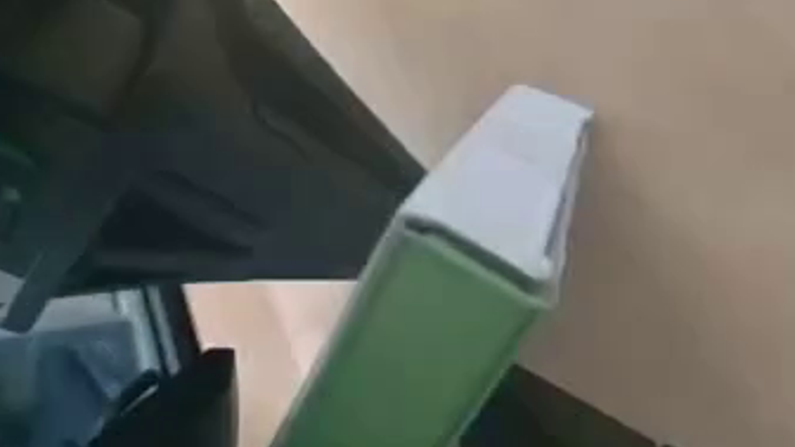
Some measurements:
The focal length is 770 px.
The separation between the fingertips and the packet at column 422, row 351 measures 0.041m.
